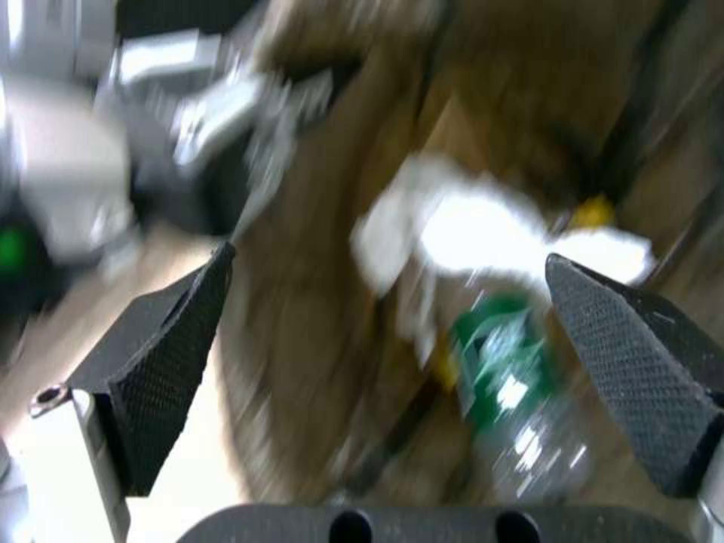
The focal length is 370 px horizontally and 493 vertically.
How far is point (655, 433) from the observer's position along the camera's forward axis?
77 mm

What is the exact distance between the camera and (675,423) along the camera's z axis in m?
0.072

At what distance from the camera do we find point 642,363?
79mm

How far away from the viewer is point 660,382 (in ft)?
0.243

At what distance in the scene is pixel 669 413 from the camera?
7.3 cm
